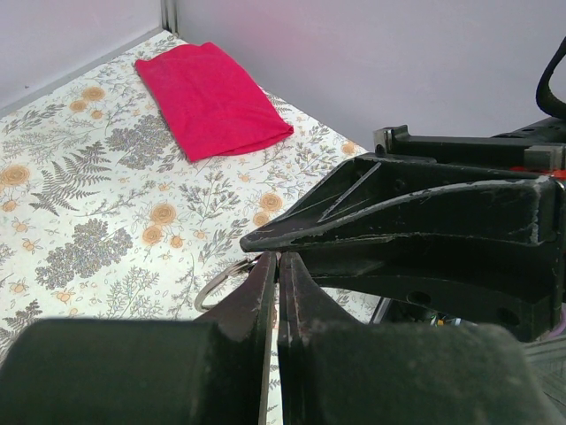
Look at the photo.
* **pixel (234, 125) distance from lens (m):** 0.663
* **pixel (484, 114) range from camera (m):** 0.610
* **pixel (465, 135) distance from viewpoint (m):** 0.653
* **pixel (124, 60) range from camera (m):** 0.714
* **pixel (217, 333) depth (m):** 0.039
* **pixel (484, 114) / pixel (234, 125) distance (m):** 0.457
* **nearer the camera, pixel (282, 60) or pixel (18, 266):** pixel (18, 266)
